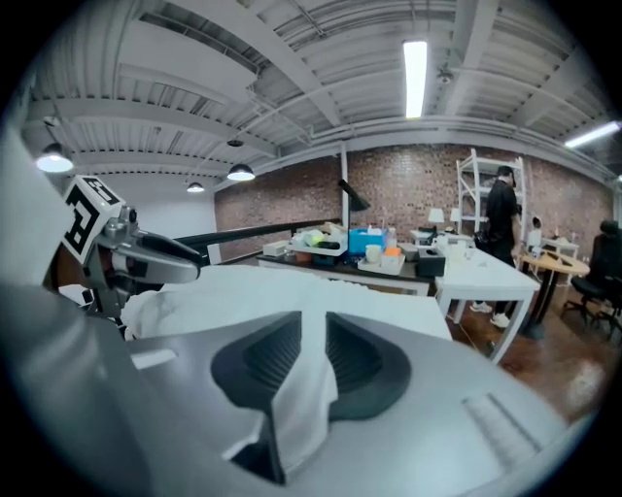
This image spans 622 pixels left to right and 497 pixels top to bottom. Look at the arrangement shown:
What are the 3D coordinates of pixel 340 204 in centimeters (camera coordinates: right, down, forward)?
(58.6, -78.8, 299.6)

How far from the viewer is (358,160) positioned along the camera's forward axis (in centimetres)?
264.9

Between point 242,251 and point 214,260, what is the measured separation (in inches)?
81.58

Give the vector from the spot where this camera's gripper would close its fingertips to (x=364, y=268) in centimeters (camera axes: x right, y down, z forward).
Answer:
(28.3, 8.8, 63.7)

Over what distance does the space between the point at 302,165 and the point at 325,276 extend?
10.450ft

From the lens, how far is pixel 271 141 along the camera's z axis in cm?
315.5

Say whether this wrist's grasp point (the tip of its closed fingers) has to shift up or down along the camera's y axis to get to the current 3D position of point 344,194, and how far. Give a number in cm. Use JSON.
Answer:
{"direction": "up", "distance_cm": 98.0}

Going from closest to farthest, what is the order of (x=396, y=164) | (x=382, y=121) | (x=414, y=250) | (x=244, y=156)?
(x=414, y=250) → (x=382, y=121) → (x=396, y=164) → (x=244, y=156)

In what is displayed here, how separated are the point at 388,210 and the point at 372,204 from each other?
0.315m

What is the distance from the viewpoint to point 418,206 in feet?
7.386

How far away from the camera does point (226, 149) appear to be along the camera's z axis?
10.682 feet

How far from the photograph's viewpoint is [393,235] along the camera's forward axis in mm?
975

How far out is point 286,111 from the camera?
2.077 meters

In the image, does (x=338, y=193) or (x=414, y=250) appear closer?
(x=414, y=250)

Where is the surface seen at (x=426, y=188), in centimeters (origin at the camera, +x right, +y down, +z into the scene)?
(200.4, -93.8, 212.9)

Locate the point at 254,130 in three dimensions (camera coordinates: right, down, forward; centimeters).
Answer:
(-126.7, -241.2, 260.0)

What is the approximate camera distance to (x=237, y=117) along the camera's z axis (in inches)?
81.03

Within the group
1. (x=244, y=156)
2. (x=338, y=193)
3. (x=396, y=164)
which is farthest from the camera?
(x=244, y=156)

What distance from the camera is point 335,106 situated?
1.947 m

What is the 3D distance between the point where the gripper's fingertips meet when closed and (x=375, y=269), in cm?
69.2

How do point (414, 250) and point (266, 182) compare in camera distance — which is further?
point (266, 182)

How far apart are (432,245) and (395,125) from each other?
7.195 ft

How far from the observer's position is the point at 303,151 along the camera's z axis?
3.027 metres

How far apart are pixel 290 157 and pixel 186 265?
3.746m

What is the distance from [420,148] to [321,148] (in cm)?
196.4

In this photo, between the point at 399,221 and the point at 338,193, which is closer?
the point at 399,221

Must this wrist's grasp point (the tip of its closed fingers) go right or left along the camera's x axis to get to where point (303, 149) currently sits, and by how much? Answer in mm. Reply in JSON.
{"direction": "left", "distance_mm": 199}
